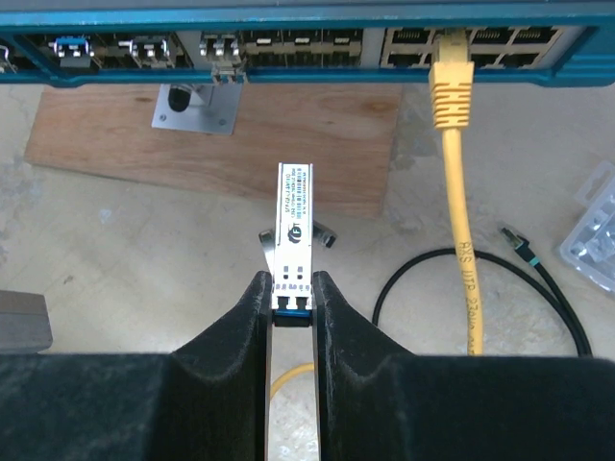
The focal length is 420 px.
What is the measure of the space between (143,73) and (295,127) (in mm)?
275

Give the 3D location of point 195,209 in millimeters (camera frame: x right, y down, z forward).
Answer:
(-124, -23, 460)

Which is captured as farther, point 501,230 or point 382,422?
point 501,230

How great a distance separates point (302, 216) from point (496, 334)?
30.8 cm

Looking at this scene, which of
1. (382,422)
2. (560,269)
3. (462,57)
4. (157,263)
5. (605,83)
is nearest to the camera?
(382,422)

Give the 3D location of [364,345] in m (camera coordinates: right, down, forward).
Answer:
(0.012, 0.024, 0.088)

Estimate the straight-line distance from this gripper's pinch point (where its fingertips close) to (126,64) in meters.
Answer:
0.118

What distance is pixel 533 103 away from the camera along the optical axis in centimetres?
40.5

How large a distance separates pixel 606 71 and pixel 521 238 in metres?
0.252

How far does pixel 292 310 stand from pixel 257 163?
32.2cm

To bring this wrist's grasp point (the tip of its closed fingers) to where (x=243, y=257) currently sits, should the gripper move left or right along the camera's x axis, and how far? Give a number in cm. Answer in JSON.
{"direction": "left", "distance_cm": 6.3}

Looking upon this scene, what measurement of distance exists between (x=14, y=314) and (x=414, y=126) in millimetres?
375

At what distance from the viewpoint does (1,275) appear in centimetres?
50.0

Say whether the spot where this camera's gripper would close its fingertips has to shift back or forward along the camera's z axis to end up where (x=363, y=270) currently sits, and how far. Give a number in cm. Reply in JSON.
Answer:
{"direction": "forward", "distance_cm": 26.6}

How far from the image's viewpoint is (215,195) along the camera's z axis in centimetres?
45.7

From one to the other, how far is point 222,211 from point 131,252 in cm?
11.8

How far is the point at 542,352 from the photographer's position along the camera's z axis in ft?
1.219

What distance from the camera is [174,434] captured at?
0.131 ft

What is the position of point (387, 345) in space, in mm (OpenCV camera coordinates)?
(17, 25, 90)

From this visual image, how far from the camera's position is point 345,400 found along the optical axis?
64mm

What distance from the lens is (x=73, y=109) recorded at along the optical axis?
1.641 ft

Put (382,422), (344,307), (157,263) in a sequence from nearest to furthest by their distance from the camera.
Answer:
(382,422) → (344,307) → (157,263)

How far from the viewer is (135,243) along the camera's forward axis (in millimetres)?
468

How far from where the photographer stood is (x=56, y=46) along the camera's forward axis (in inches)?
5.86

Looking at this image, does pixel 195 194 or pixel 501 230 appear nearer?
pixel 501 230

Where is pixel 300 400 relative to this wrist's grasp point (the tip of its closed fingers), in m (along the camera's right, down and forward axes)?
(-0.002, 0.140, 0.259)
